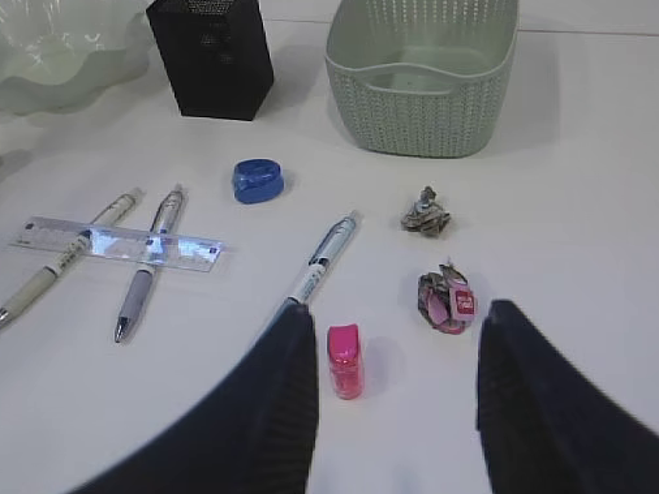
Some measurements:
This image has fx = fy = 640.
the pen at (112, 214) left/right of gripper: Left
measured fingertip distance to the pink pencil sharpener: 26.6 cm
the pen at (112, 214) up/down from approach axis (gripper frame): 15.7 cm down
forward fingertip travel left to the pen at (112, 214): 35.9 cm
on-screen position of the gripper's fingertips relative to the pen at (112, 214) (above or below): Below
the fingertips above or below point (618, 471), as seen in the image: Above
